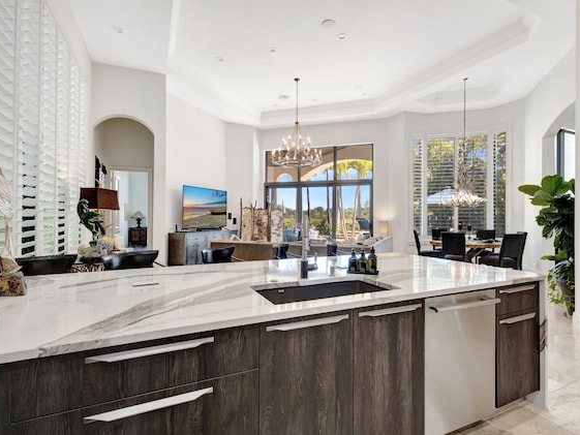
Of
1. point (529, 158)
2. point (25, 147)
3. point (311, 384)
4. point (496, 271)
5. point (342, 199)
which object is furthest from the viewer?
point (342, 199)

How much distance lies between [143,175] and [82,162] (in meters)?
2.10

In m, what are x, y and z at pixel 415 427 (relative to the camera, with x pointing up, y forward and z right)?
(-1.03, 1.57, 0.61)

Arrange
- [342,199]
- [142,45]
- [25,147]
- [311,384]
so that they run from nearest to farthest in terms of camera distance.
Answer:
[311,384] → [25,147] → [142,45] → [342,199]

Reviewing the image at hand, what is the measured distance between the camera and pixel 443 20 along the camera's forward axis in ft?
14.0

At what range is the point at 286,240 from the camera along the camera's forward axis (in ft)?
26.9

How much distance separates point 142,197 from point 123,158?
2.62 feet

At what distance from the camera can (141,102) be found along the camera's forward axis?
5.29 meters

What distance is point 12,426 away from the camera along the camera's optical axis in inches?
37.0

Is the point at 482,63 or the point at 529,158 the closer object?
the point at 482,63

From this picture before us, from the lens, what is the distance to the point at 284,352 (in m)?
1.30

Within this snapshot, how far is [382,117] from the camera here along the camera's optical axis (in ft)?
26.0

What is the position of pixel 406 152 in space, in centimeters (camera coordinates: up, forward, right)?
(152, 753, 274)

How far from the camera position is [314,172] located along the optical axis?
882cm

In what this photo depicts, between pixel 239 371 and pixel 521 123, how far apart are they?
777 centimetres

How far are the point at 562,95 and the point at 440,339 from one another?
17.1ft

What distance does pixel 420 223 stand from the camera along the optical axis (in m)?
7.61

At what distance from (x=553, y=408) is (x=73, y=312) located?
2.75m

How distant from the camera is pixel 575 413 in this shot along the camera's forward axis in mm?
1971

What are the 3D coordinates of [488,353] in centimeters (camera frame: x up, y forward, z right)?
(-77, 180, 112)

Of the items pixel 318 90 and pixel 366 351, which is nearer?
pixel 366 351

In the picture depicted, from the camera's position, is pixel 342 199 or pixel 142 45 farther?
pixel 342 199

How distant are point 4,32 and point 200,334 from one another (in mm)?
2441
